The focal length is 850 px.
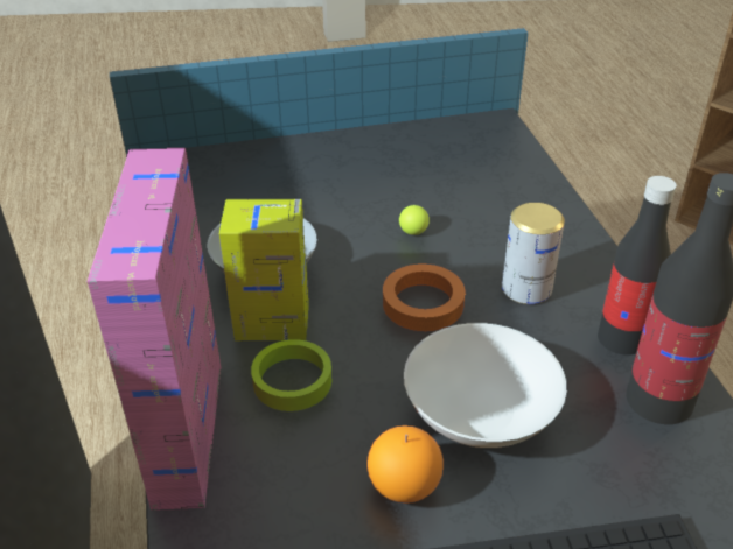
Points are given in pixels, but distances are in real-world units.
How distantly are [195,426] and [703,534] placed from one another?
516mm

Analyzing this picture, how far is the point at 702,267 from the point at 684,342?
0.293ft

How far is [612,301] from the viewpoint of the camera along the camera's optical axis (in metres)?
1.014

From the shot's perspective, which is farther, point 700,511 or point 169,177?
point 700,511

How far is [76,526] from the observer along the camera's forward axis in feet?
5.430

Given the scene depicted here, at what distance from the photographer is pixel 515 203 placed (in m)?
1.298

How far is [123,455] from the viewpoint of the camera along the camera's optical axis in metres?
1.940

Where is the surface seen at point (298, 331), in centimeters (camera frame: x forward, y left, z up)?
(105.8, 8.5, -7.1)

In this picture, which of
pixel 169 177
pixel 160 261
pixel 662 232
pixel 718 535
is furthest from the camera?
pixel 662 232

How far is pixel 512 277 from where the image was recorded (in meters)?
1.100

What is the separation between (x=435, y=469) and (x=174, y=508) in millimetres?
272

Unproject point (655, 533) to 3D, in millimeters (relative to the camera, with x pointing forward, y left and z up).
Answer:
(832, -282, -253)

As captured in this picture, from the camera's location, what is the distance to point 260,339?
1066 millimetres

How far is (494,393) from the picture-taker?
992 millimetres

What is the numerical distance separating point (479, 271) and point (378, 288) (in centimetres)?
14.3

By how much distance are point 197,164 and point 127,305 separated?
0.724m

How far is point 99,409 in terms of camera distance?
204.6 centimetres

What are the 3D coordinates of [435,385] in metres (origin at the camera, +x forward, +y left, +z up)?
(0.990, -0.081, -0.129)

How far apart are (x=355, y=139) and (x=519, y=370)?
0.600m

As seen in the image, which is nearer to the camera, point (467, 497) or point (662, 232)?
point (467, 497)

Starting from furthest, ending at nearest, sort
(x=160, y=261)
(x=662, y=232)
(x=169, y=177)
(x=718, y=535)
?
(x=662, y=232) > (x=718, y=535) > (x=169, y=177) > (x=160, y=261)

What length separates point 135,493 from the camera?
1.858 metres
